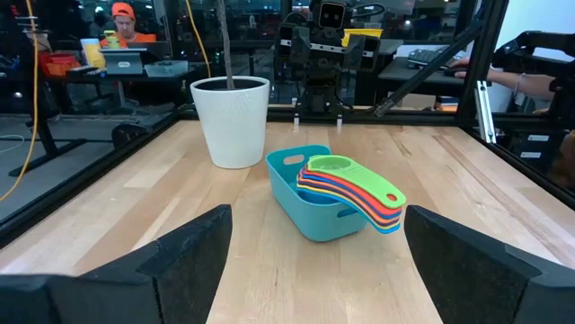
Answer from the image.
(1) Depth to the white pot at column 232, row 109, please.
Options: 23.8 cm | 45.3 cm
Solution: 45.3 cm
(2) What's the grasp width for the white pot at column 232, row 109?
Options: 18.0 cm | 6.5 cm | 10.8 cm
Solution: 10.8 cm
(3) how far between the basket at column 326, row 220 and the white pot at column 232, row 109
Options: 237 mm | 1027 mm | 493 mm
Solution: 237 mm
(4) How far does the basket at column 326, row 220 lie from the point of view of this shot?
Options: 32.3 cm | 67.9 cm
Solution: 32.3 cm
